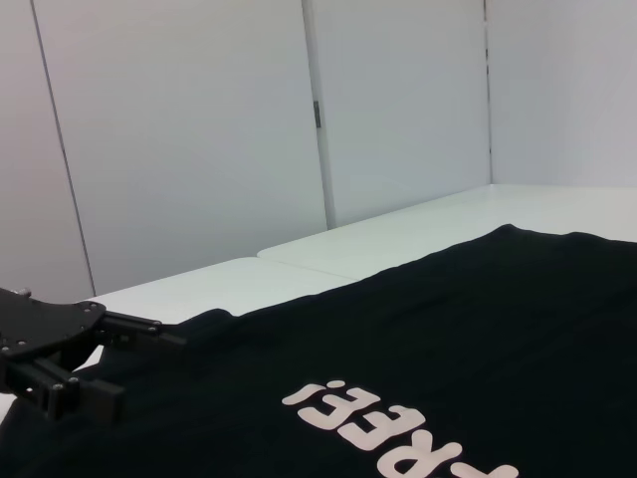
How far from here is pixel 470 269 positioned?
70.8 centimetres

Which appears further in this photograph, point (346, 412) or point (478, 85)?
point (478, 85)

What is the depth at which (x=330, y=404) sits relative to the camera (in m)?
0.426

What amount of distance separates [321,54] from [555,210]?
1.483ft

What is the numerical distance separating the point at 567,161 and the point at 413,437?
88.0cm

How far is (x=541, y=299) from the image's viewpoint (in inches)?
23.10

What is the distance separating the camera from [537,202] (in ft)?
3.426

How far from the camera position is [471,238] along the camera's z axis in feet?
2.809

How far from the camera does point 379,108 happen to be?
3.521ft

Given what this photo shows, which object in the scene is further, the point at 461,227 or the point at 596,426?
the point at 461,227

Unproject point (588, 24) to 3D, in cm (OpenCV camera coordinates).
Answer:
(44.2, -36.2, 101.9)

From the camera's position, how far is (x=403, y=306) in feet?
1.994

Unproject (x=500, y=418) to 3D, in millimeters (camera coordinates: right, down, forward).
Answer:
(112, 113, 386)

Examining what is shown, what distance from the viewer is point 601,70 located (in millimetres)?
1023

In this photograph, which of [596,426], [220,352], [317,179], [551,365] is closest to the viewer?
[596,426]

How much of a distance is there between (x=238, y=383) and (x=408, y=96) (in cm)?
76.9

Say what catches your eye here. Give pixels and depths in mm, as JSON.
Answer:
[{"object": "shirt", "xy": [448, 329], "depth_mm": 540}]

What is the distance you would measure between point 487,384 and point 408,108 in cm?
76.3
